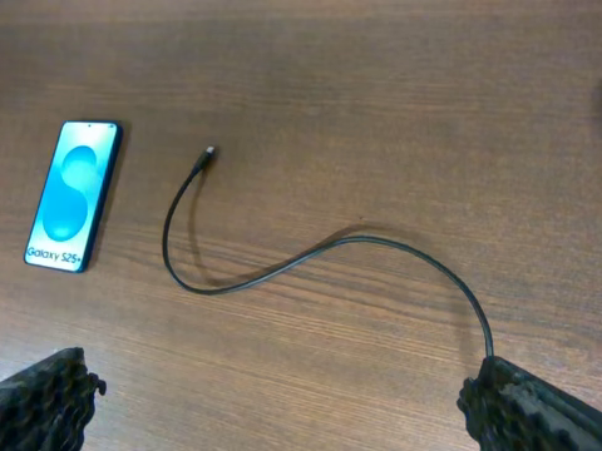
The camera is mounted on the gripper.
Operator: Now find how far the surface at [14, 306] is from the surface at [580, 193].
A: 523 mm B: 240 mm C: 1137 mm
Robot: A: 523 mm
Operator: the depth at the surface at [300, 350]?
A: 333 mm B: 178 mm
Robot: A: 333 mm
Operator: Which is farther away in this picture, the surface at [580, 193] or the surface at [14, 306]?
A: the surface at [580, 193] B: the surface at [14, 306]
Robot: B: the surface at [14, 306]
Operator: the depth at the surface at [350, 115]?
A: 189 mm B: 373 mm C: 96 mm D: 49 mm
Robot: B: 373 mm
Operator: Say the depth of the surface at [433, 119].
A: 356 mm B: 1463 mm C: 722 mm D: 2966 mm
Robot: A: 356 mm
